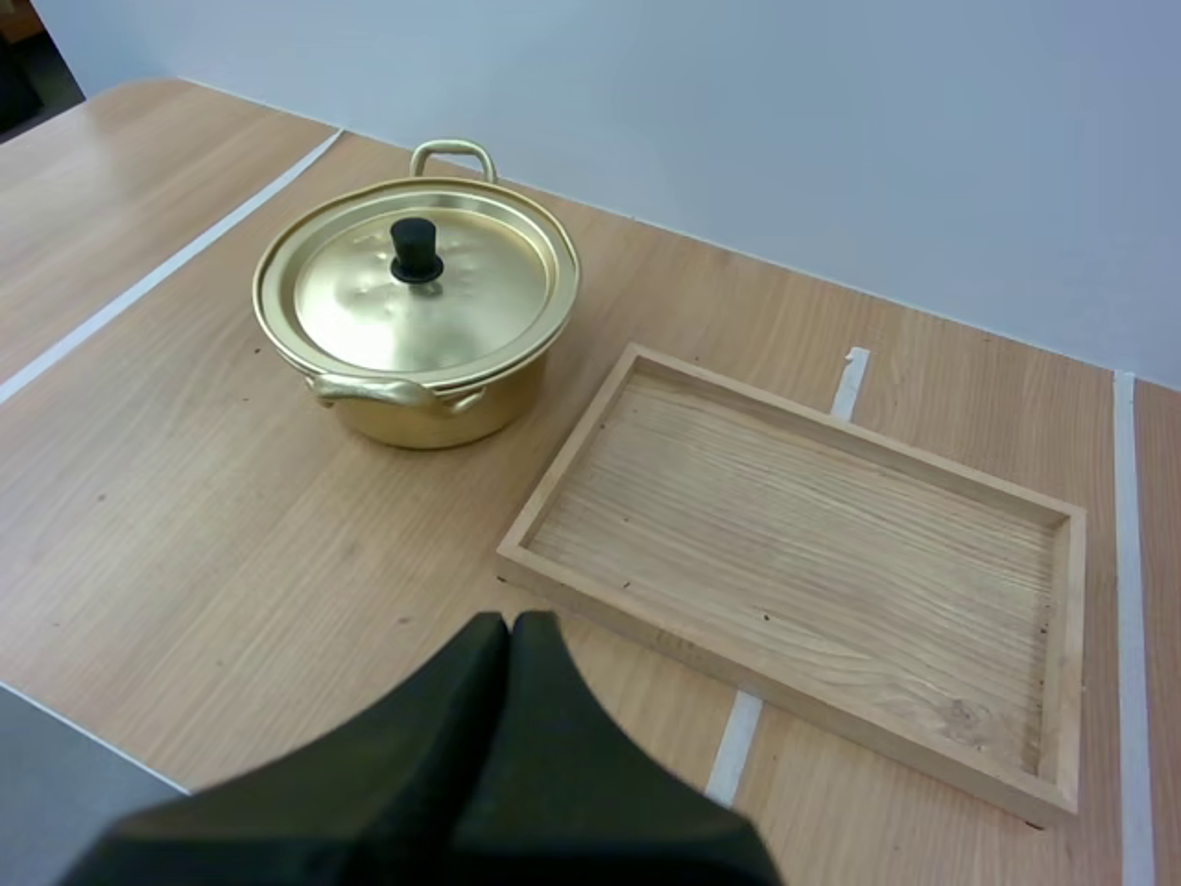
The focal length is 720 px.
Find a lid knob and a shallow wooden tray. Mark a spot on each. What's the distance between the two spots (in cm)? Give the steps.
Lid knob: at (416, 263), depth: about 36.1 cm
Shallow wooden tray: at (875, 586), depth: about 35.0 cm
Offset across the image: about 27.9 cm
Depth offset = 36.1 - 35.0 = 1.1 cm
Total distance = sqrt(offset across the image^2 + depth offset^2) = sqrt(27.9^2 + 1.1^2) = 27.9 cm
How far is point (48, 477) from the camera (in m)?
0.373
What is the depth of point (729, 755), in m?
0.305
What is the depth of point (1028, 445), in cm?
42.1
